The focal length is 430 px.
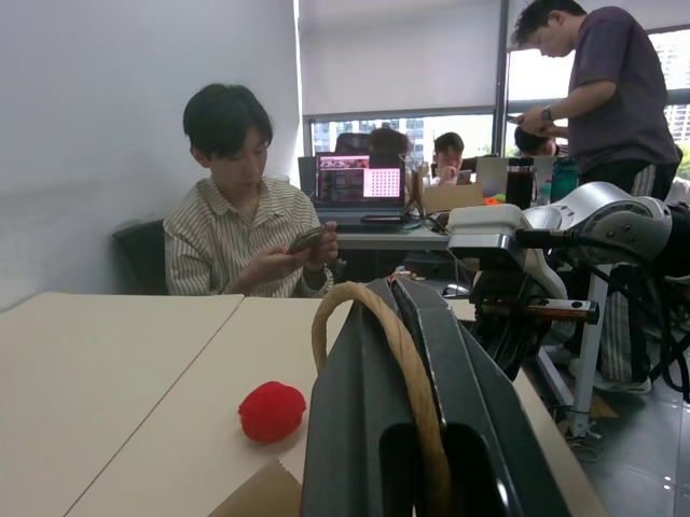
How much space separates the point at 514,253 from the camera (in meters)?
0.279

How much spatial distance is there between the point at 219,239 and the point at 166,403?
0.561 metres

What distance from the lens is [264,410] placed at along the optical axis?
41.2cm

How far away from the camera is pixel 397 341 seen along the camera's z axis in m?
0.066

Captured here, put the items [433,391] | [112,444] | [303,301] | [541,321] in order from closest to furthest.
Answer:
[433,391] < [541,321] < [112,444] < [303,301]

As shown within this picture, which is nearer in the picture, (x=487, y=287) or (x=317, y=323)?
(x=317, y=323)

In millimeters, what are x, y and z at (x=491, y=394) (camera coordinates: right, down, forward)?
(22, 20, 63)

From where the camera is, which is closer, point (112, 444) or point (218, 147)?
point (112, 444)

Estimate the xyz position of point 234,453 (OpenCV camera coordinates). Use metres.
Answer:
(-0.102, 0.181, 0.395)

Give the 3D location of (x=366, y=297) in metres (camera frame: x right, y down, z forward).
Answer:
(0.004, 0.007, 0.077)

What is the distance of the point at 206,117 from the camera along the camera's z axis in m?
0.896

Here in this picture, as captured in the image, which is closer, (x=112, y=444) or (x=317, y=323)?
(x=317, y=323)

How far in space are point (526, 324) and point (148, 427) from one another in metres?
0.379

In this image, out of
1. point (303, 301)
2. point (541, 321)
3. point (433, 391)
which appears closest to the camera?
point (433, 391)

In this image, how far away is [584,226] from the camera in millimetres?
313

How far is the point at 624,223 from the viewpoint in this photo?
312 mm

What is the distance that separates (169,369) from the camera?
546 millimetres

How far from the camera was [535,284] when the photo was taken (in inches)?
11.97

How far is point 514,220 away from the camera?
287 millimetres

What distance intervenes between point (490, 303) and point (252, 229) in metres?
0.792

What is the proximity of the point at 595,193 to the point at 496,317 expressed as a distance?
14.0cm

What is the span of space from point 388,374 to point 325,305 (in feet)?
0.122

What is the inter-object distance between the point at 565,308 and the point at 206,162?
0.847 metres
